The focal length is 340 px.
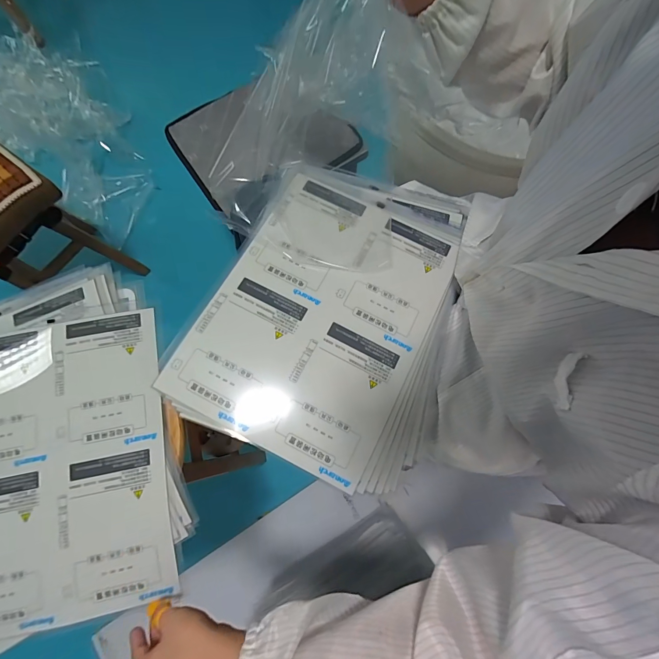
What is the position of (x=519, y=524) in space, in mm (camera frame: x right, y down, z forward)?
(147, 151, 262)

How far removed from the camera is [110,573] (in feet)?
1.34

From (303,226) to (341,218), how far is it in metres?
0.06

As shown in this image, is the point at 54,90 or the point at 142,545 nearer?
the point at 142,545

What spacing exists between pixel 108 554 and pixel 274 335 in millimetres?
332

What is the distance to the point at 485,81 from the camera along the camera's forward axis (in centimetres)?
38.3

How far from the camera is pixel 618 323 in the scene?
22.5 centimetres

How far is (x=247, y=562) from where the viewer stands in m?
0.99

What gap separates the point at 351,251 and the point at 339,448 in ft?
0.88

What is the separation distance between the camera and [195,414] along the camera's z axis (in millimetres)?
408

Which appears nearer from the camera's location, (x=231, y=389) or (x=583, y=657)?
(x=583, y=657)

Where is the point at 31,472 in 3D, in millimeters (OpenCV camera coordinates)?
(-376, 181, 426)

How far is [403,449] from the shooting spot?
41.4cm

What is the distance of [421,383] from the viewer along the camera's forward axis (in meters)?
0.44

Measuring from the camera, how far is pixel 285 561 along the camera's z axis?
1.01 metres

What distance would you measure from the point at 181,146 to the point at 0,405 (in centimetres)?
55.6

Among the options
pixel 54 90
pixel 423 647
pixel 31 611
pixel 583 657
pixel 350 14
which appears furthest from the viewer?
pixel 54 90

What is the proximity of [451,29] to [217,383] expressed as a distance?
45.1cm

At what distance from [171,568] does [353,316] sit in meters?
0.39

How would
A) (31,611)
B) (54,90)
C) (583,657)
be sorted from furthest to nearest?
(54,90) > (31,611) > (583,657)

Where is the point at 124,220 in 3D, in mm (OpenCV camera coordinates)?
(-718, -381, 1183)

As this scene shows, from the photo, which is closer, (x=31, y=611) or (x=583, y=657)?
(x=583, y=657)

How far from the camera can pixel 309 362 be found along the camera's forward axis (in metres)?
0.43
